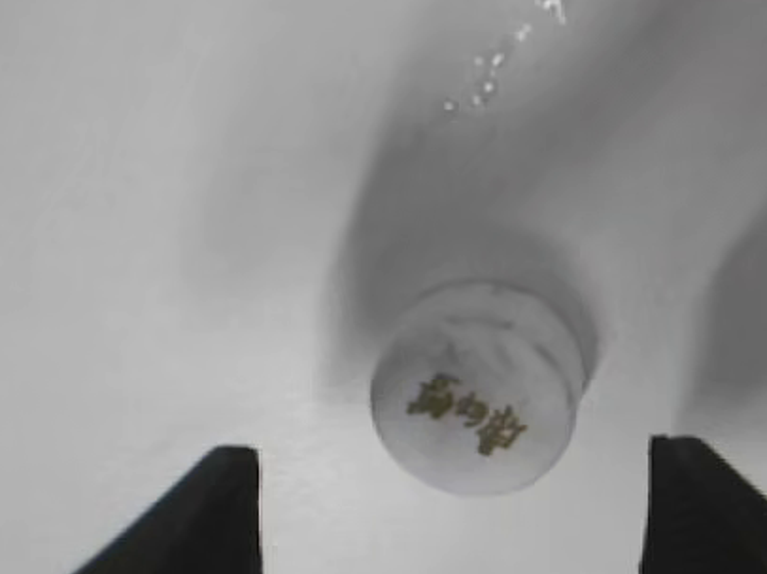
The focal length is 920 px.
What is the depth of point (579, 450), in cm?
13.9
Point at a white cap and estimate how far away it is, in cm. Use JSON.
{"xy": [478, 384], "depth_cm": 12.4}
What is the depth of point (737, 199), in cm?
12.0
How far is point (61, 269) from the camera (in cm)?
14.2
